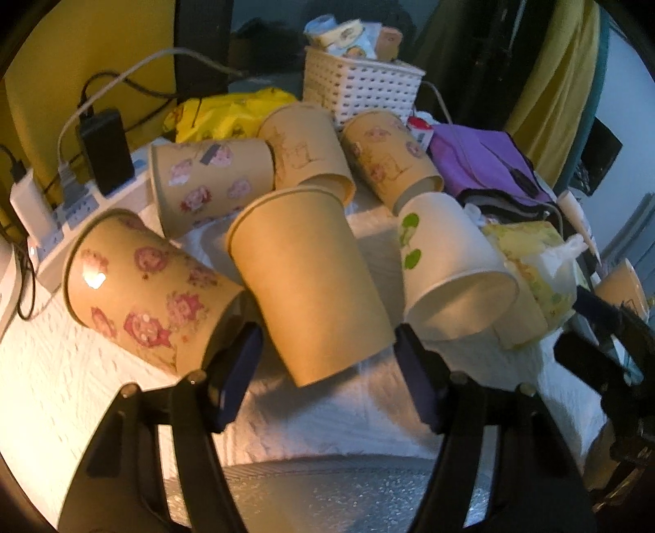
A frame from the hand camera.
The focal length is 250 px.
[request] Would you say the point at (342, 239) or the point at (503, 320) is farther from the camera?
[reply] The point at (503, 320) is deeper.
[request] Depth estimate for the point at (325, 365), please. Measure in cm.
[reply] That's 9.1 cm.
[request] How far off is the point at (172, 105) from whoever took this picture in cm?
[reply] Its depth is about 18.7 cm.
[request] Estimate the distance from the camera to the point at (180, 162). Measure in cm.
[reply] About 12.6 cm from the camera.
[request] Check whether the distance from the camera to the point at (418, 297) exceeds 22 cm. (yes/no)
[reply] no
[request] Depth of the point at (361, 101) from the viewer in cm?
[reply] Close to 19.5 cm.
